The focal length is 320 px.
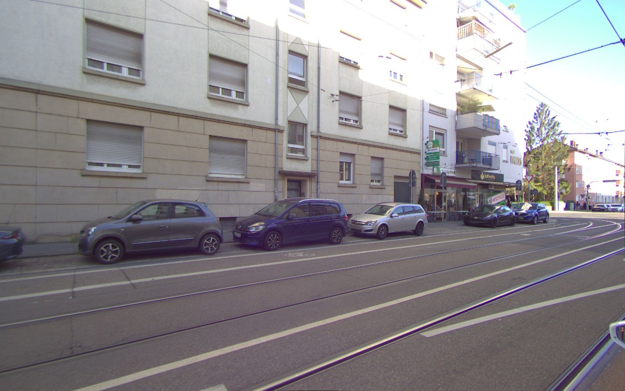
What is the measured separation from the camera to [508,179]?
1221 inches

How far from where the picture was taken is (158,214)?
981 centimetres

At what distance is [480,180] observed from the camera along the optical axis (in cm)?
2760

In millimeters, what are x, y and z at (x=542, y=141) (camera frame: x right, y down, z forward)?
(41925, -9892, 59005)

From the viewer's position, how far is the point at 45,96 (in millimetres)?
9979

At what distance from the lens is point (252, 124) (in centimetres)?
1428

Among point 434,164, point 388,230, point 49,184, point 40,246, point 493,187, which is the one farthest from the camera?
point 493,187

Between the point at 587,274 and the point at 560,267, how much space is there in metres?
0.80

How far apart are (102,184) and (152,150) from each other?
77.4 inches

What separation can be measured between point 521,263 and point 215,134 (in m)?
11.5

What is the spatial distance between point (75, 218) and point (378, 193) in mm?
14832

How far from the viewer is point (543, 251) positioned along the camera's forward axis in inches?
377

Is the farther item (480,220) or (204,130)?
(480,220)

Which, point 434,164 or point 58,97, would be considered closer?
point 58,97

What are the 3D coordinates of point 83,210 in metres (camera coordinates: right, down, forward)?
(-7.64, 0.40, 10.60)

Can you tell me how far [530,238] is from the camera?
42.3 feet

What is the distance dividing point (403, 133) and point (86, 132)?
16.9m

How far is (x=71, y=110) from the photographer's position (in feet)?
34.1

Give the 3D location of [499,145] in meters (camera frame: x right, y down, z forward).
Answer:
(17.17, -4.69, 29.75)

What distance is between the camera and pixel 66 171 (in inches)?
407

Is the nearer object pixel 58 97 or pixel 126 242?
pixel 126 242

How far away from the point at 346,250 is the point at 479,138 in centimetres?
2298

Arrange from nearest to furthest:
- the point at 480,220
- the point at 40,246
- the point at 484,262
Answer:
the point at 484,262
the point at 40,246
the point at 480,220
